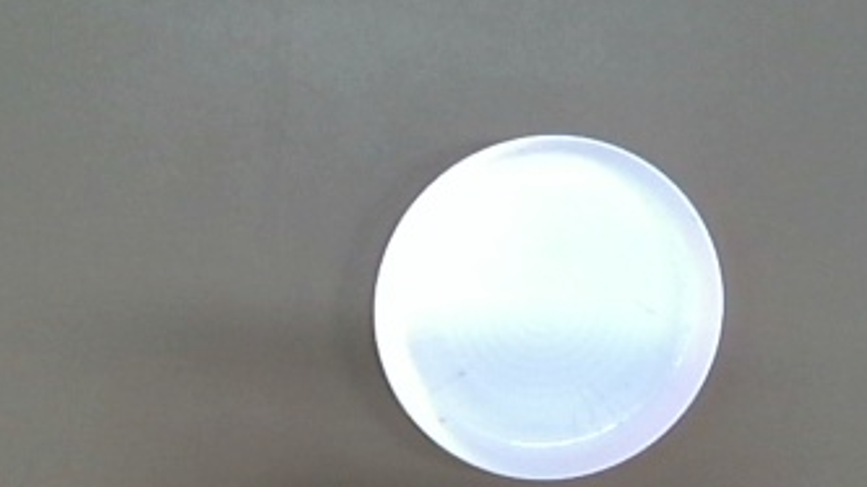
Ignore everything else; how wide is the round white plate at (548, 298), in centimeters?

It's about 18.4 cm across.

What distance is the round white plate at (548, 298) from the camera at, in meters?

0.542 m or so.

